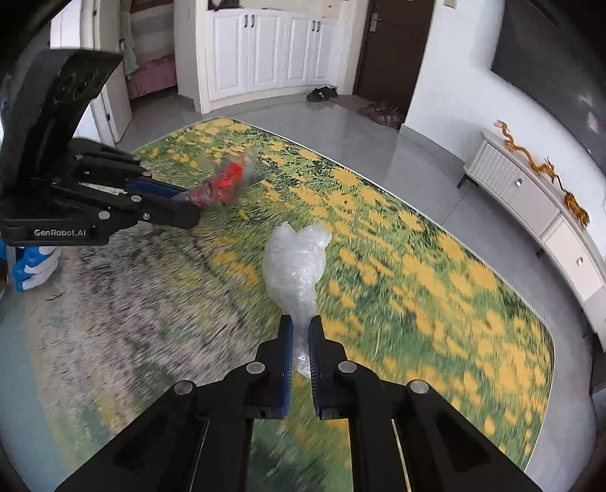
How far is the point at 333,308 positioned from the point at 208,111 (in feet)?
6.624

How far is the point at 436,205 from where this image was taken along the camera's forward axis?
0.986m

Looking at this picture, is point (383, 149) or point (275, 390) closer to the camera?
point (275, 390)

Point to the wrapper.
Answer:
[224, 184]

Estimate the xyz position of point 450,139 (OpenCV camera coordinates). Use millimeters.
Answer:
(1063, -871, 1207)

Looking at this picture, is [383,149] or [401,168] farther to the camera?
[383,149]

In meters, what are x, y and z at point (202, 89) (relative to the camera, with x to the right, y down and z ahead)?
(-0.749, -1.359, 1.317)

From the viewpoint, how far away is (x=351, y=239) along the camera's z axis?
17.9 centimetres

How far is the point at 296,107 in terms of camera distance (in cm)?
163.3

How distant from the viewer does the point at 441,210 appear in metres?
0.967

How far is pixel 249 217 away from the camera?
0.184 m

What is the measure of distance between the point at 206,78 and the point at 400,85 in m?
1.790

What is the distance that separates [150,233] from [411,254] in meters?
0.218

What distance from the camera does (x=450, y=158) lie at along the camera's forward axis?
128.3 cm

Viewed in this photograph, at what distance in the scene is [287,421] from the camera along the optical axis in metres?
0.102

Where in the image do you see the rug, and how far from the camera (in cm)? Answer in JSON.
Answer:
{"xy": [435, 273], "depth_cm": 16.6}

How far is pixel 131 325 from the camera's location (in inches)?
4.78

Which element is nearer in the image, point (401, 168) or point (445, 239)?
point (445, 239)

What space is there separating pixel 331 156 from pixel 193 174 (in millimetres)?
1072

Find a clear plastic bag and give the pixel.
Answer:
(297, 260)
